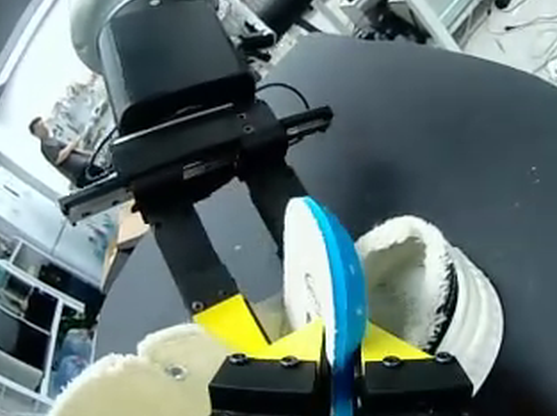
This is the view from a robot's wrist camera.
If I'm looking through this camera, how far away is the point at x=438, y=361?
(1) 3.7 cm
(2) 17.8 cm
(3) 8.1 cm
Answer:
(3) 8.1 cm
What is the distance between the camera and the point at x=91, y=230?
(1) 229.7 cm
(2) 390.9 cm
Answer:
(2) 390.9 cm
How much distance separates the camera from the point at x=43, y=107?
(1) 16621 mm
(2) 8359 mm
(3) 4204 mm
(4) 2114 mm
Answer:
(3) 4204 mm
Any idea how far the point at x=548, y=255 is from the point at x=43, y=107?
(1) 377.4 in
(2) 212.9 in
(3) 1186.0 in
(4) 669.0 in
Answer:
(2) 212.9 in
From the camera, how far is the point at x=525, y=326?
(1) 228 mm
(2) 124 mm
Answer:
(2) 124 mm
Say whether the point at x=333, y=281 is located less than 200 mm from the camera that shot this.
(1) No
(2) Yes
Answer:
(2) Yes
